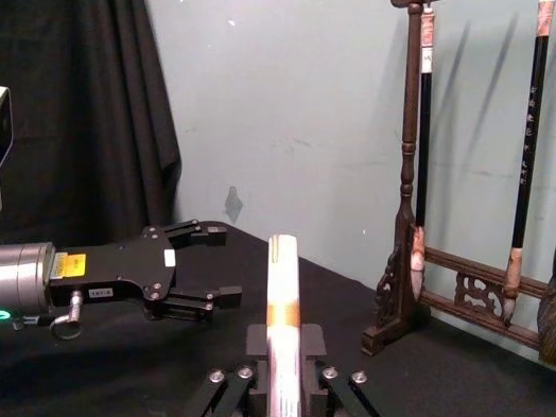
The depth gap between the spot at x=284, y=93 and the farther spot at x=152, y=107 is 294 millimeters.
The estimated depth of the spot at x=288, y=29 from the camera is 585 millimeters.
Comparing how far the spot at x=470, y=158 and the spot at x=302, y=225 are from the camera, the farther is the spot at x=302, y=225.
